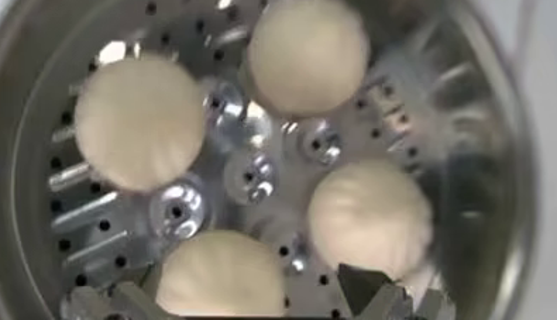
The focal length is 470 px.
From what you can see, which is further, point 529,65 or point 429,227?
point 529,65

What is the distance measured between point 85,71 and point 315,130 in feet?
0.50

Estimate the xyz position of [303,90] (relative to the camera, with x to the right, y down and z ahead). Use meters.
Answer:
(0.015, -0.044, 0.302)

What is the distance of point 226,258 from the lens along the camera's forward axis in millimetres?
268

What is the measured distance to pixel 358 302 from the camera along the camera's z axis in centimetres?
19.4

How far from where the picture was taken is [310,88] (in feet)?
0.99

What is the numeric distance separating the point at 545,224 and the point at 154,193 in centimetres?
43.3

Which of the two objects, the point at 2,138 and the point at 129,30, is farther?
the point at 129,30

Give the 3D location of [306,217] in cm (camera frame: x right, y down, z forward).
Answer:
(1.7, 3.7, 30.4)

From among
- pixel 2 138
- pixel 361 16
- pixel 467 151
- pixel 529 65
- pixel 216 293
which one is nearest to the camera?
pixel 2 138

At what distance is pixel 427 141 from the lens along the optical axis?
320 millimetres

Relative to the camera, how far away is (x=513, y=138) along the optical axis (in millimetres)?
270

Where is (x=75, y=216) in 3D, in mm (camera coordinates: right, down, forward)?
(-117, 32, 258)

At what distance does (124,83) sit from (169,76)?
2.6 cm

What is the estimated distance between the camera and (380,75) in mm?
336

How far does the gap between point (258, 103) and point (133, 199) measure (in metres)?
0.10

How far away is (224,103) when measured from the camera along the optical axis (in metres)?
0.30

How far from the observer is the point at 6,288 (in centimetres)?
19.6

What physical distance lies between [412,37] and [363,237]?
0.441ft

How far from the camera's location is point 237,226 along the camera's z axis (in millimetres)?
292

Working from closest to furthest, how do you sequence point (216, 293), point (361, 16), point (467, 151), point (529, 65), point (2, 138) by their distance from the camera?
1. point (2, 138)
2. point (216, 293)
3. point (467, 151)
4. point (361, 16)
5. point (529, 65)

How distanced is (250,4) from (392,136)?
5.18 inches

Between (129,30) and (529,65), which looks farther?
(529,65)
